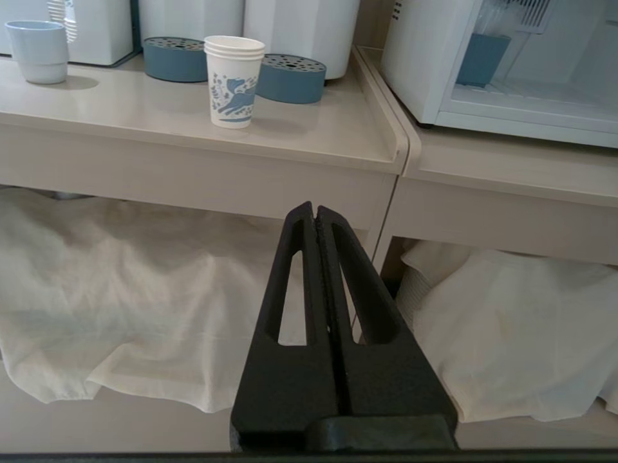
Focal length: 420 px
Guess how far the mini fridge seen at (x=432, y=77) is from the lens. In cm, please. Around 59.9 cm
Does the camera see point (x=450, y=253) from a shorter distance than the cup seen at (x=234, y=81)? No
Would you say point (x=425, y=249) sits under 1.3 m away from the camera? Yes
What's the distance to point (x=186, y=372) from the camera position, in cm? Around 77.2 cm
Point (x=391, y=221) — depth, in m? Around 0.579 m
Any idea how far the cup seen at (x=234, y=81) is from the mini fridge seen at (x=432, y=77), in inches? Around 11.0 in
